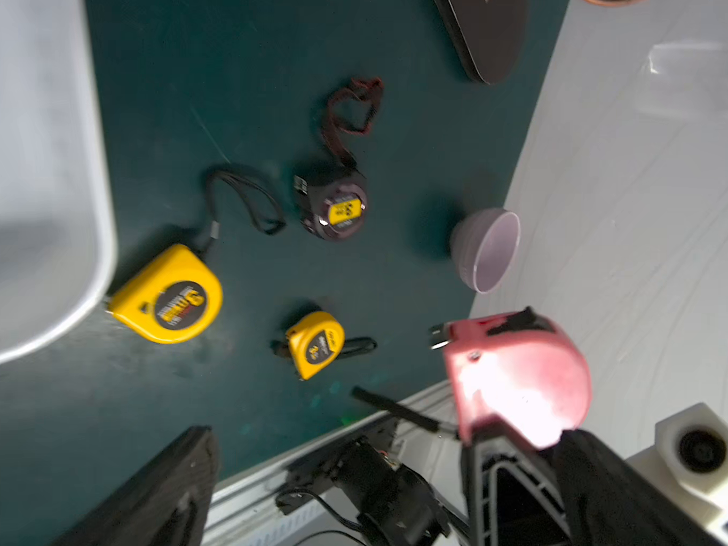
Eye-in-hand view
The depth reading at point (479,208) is 52.6 centimetres.
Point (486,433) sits 15.7 centimetres from the camera.
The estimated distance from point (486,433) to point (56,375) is 26.9 centimetres.
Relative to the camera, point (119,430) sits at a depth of 29.3 centimetres.
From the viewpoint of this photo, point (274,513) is 45.7 centimetres away.
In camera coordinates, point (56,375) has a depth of 25.1 centimetres.
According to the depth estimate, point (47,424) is 25.9 centimetres from the camera.
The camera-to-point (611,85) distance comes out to 49.5 centimetres.
